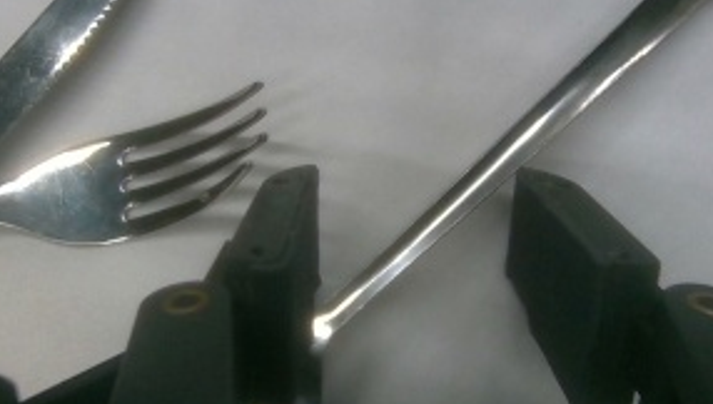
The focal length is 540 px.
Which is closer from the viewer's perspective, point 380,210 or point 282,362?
point 282,362

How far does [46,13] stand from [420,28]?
8.6 cm

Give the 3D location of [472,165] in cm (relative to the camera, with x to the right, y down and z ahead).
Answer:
(2.5, -0.8, 11.4)

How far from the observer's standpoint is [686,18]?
4.47 inches

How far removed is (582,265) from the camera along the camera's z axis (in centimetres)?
7.1

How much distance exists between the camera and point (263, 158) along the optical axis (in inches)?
4.73

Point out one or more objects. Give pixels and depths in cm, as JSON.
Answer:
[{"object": "steel spoon", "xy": [537, 123], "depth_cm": 11.3}, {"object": "fork", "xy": [105, 178], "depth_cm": 12.0}, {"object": "serrated knife", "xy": [26, 71], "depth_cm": 12.1}]

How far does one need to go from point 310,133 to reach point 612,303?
7.3 centimetres

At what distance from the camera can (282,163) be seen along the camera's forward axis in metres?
0.119

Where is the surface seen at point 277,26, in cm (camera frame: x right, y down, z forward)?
(-1.8, -4.1, 12.6)

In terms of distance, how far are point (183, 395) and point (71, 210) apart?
8.4 centimetres

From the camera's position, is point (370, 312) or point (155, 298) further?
point (370, 312)

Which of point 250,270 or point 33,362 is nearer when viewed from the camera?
point 250,270

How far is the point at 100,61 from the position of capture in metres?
0.129

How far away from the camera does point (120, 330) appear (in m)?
0.117

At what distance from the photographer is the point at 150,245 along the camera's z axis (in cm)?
12.0

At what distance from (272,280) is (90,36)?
0.089 metres

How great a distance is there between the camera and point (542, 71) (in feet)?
0.380
